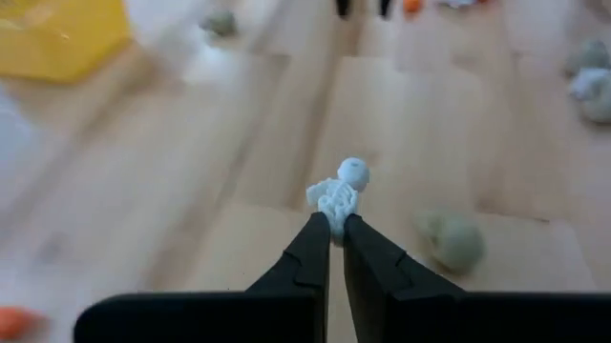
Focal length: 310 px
Judging by depth only, is the point at column 164, row 115 nearer to the viewer than the grey-tan skull seen at column 449, row 240?
Answer: no
which of the point at column 550, row 30 and the tiny white skeleton decoration seen at column 339, row 191 does the camera see from farther away
Answer: the point at column 550, row 30
Does the point at column 495, row 155 fall at a range of less than 14 cm from the camera?
Answer: no
Tell me the distance from the viewpoint to the point at column 376, row 280. Answer in cm.
Answer: ~6.5 cm
Guess how far the point at column 337, row 311 is from the lens. Answer in cm.
Answer: ~13.0 cm
